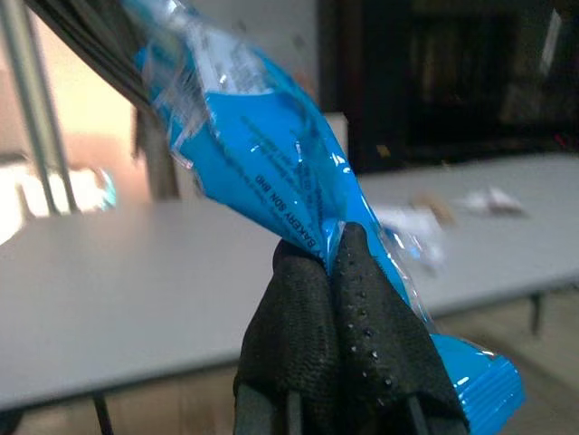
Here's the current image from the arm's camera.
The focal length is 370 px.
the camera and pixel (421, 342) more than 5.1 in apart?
no

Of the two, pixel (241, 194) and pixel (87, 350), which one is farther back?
pixel (87, 350)

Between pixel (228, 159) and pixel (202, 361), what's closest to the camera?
pixel (228, 159)

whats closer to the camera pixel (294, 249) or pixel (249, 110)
pixel (294, 249)

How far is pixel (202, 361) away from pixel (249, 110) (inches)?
10.5 in

